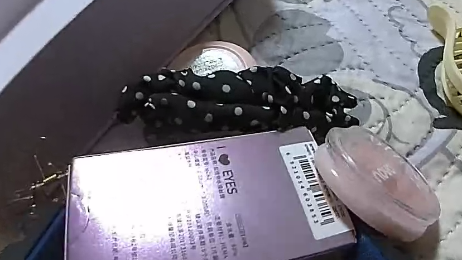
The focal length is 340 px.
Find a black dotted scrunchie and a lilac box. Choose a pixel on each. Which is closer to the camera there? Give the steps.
Black dotted scrunchie: pixel (259, 98), depth ≈ 12.9 cm
Lilac box: pixel (51, 17), depth ≈ 27.0 cm
Compare the depths: 12.9 < 27.0
Answer: black dotted scrunchie
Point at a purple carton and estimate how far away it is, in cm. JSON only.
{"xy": [156, 221], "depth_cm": 10.0}
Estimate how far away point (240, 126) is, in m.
0.13
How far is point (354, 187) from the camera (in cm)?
9.5
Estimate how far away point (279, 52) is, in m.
0.18
